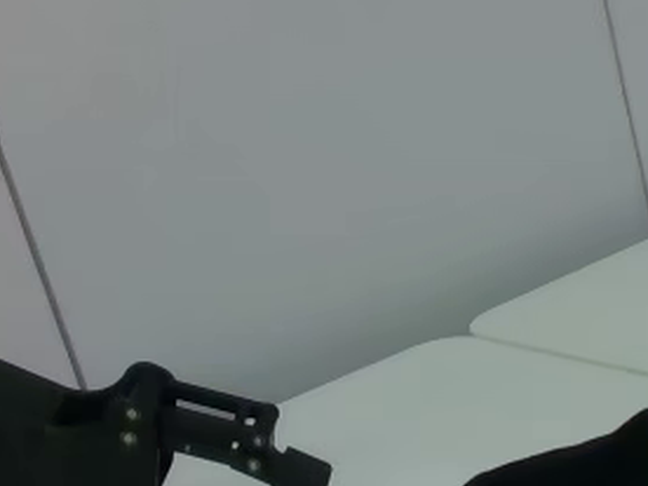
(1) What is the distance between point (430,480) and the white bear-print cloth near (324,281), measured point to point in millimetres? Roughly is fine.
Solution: I'd need a view that shows the white bear-print cloth, and this one doesn't.
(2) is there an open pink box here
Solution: No.
